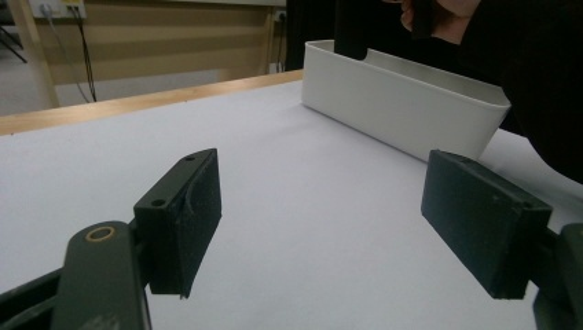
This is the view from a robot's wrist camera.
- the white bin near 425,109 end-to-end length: 25.7 cm
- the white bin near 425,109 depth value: 35.2 cm
